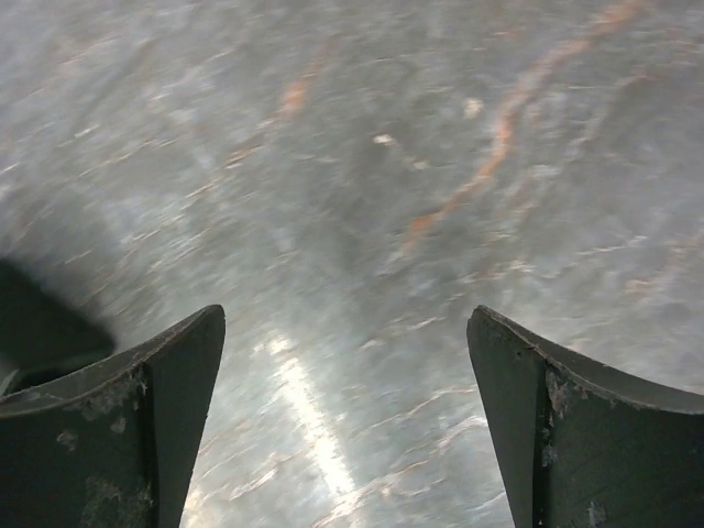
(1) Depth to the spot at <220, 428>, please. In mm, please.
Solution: 244
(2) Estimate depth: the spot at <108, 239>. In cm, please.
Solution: 25.7
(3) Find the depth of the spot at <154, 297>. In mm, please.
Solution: 251
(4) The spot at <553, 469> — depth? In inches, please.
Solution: 3.5
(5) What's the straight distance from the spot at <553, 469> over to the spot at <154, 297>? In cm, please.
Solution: 22.7
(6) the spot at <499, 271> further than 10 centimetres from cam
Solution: yes
